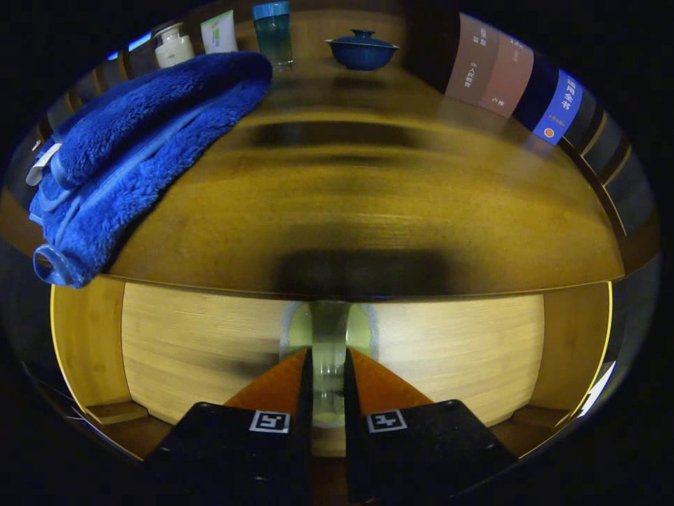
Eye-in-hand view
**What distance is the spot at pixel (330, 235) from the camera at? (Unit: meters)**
It's 0.076m away.

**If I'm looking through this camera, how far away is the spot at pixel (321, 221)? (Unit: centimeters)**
About 7.8cm.

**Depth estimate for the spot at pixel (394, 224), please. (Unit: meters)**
0.079m from the camera.

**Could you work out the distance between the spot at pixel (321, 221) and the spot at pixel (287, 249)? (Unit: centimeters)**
Best guess: 1.6cm.

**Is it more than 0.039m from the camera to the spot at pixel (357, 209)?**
Yes

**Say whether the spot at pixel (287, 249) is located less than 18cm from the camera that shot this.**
Yes

